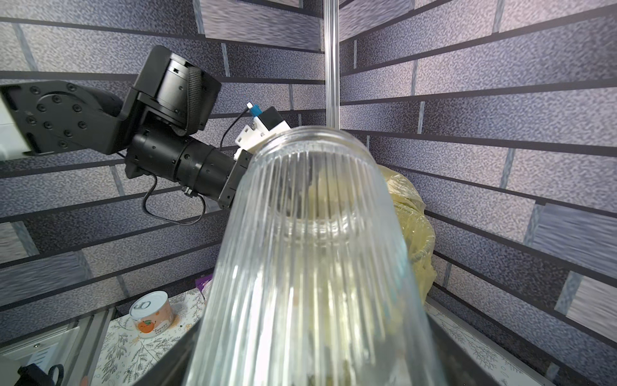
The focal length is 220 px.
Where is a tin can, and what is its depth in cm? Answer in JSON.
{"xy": [151, 312], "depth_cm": 49.1}
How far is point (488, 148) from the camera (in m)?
0.42
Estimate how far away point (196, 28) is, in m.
0.51
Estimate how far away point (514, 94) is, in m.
0.38
